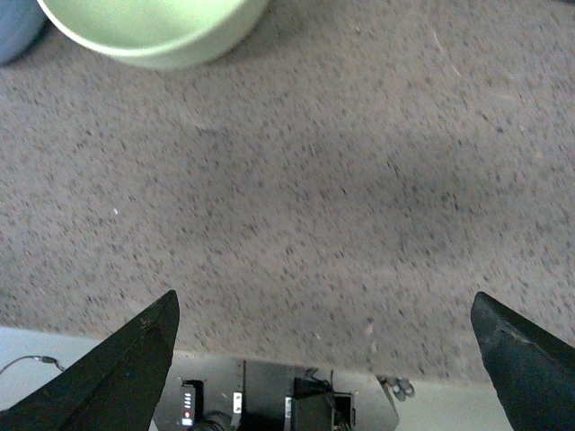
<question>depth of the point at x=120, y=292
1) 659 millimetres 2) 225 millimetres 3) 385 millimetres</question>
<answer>2</answer>
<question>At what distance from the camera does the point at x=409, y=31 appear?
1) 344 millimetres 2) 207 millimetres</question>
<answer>2</answer>
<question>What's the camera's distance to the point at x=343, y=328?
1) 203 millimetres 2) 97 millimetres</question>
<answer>1</answer>
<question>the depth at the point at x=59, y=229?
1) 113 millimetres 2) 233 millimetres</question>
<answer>2</answer>
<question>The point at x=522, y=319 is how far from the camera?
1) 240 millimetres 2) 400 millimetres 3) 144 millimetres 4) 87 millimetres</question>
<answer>4</answer>
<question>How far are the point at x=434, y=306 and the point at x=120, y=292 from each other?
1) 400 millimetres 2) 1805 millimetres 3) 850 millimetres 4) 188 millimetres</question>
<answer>4</answer>
